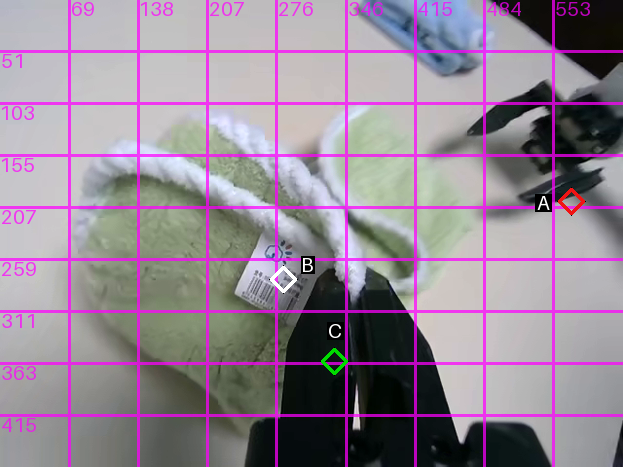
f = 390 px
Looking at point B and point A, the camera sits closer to point B.
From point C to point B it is 5.1 cm.
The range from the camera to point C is 7.6 cm.
